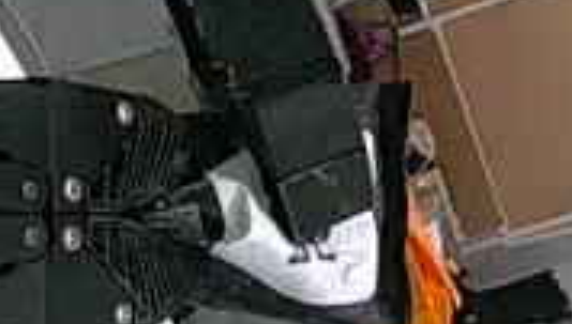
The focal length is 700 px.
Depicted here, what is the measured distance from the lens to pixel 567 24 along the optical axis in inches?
127.44

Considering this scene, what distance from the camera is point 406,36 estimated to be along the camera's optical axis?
3.469 m

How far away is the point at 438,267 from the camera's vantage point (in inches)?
54.55

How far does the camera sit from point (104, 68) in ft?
6.928

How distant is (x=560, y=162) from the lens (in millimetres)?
3419

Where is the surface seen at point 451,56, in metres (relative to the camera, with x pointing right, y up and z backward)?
(0.827, 0.531, -3.432)

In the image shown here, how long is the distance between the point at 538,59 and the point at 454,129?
21.65 inches

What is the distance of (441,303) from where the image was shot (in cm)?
140.0

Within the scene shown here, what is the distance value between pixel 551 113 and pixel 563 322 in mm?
2007

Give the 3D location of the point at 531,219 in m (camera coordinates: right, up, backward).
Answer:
(1.304, -0.304, -3.544)

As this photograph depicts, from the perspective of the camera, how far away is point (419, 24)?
3.442 m

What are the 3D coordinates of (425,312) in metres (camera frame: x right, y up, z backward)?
(0.278, -0.301, -1.354)

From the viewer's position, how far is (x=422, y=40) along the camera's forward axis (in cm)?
345.1

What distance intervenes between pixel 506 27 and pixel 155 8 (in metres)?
1.612

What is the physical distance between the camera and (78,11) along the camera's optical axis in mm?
2386
